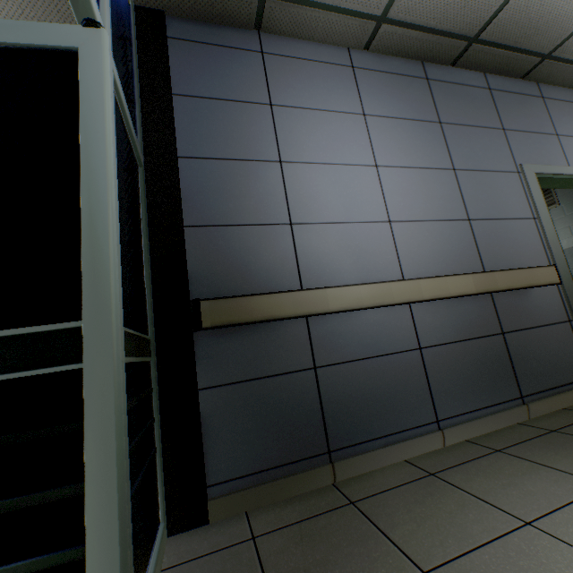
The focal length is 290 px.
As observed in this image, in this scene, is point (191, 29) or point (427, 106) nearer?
point (191, 29)

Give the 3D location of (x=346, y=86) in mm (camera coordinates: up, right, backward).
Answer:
(1702, 507, -2438)

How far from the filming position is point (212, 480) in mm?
1511

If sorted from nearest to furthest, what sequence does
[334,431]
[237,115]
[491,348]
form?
[334,431] → [237,115] → [491,348]

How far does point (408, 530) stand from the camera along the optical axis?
1.18 meters

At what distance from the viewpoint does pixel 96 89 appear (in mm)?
937

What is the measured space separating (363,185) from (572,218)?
14.4 ft

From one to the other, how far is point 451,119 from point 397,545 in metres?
3.26

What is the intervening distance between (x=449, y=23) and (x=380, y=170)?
1487 mm

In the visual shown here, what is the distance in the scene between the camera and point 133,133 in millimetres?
1493

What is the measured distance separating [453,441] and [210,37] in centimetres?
339

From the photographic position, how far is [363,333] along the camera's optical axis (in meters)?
1.95

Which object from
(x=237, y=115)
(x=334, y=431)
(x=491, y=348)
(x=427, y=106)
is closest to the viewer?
(x=334, y=431)

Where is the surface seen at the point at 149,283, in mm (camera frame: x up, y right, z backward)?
(17, -763, -1590)

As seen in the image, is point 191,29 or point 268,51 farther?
point 268,51

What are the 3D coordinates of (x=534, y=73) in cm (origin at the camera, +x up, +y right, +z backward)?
(234, 274, -316)

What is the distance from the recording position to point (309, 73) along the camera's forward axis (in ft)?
7.73

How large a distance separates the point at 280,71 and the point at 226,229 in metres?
1.45

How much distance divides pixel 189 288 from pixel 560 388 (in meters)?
2.99

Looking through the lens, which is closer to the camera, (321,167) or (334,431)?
(334,431)

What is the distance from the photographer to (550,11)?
2.50 meters

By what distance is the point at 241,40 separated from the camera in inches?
88.1

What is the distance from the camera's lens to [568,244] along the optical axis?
448cm
